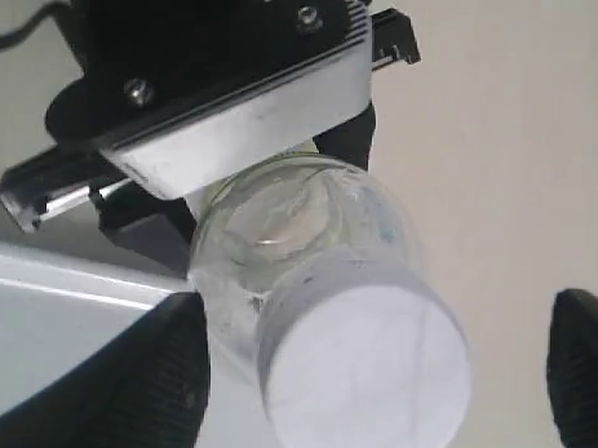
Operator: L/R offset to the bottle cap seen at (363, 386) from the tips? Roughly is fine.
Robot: left: 4 mm
